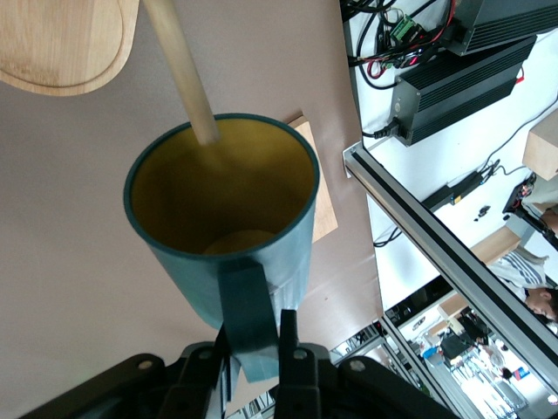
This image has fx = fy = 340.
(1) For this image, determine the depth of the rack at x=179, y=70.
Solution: 4.9 inches
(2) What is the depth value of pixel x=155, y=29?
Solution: 4.6 inches
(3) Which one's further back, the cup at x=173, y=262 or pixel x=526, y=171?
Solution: pixel x=526, y=171
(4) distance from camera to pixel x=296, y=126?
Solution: 19.3 inches
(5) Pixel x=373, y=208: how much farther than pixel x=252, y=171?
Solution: 25.3 inches
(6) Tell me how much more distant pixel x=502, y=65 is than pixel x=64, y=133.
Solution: 8.1 inches
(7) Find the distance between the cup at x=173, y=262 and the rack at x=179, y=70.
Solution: 2.8 inches
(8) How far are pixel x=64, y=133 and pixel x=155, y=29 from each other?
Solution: 12.0 inches
